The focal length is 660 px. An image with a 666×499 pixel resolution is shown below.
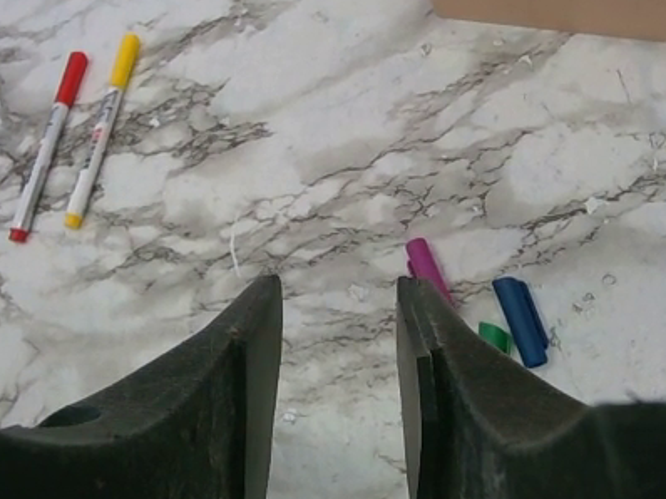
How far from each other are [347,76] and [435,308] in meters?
0.288

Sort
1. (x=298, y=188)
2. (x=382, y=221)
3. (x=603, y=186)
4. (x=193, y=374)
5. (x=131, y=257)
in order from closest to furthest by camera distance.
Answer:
1. (x=193, y=374)
2. (x=603, y=186)
3. (x=382, y=221)
4. (x=298, y=188)
5. (x=131, y=257)

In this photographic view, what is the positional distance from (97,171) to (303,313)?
18.5 centimetres

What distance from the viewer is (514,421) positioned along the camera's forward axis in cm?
7.0

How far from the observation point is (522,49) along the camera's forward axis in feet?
1.126

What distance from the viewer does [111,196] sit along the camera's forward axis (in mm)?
427

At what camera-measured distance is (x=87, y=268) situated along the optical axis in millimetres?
414

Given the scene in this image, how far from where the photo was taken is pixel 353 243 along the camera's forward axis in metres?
0.347

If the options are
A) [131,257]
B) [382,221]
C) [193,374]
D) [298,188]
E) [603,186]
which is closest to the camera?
[193,374]

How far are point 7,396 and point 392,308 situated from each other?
24.4 centimetres

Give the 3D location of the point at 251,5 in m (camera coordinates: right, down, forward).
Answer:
(-0.054, -0.162, 0.434)

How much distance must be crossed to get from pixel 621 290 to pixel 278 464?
0.589 feet

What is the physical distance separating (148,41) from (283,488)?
0.314 metres

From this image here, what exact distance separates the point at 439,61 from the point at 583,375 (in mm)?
185

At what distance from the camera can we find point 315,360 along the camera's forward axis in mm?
334

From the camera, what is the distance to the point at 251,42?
42.2 cm

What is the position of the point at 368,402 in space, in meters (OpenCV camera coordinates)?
(0.017, 0.072, 0.316)

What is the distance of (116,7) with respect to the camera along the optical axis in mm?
489

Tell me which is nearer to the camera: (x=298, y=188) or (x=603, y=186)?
(x=603, y=186)

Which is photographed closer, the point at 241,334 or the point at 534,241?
the point at 241,334

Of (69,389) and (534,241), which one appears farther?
(69,389)

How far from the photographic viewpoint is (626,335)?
0.279m

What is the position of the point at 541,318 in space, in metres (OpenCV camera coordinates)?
(0.094, 0.031, 0.296)
